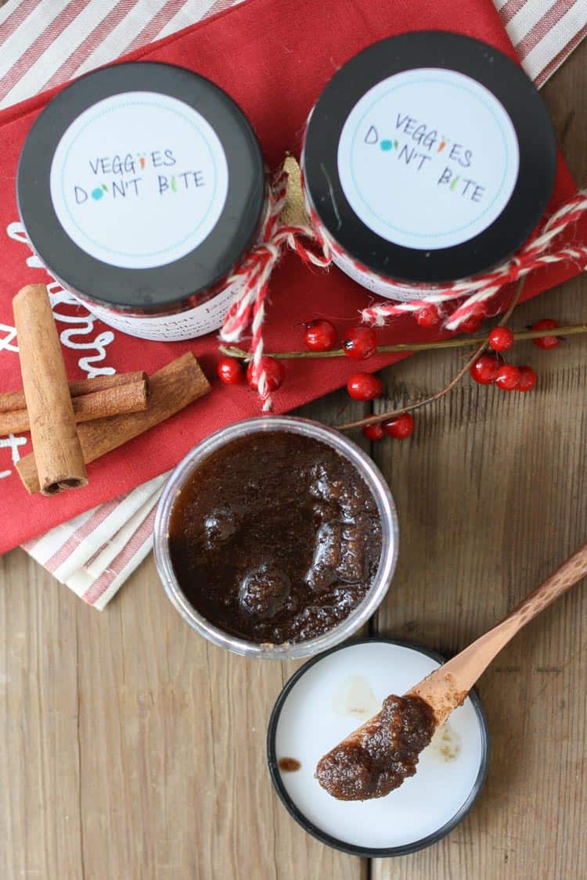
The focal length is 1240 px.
Could you estimate how far the cinnamon stick at 48,393 is from the camera (cm)? Just the number.
38.4

What's the range from the camera to the open jar of brown sugar scrub at 276,537 (cm)? Just the number.
38.6

Camera-to-twine bow at 266,265 range (cm)? Just the number.
36.6

Of the surface at 383,642 and the black jar lid at 430,157, which lies nearer to the camera?
black jar lid at 430,157

For the log: distance between the cinnamon stick at 48,393 and the open jar of brown sugar scrub at 276,537 (cm)? Just the number.
8.4

What's the distance to the clear glass jar at 369,479 from the camera position (cm)? Just the number.
38.5

